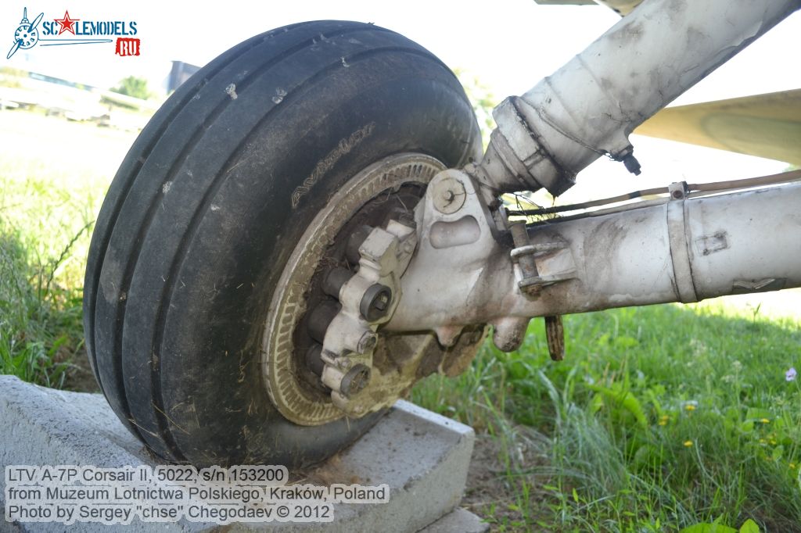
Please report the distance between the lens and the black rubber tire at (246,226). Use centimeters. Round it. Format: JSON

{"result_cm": 139}

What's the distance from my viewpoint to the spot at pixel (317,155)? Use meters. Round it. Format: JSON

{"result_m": 1.44}

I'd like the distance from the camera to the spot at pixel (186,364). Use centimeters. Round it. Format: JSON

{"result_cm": 142}

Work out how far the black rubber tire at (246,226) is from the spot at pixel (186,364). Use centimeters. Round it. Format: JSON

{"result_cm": 21}

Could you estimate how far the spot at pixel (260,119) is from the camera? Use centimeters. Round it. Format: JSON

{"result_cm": 140}

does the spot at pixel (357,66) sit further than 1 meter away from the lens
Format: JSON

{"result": true}

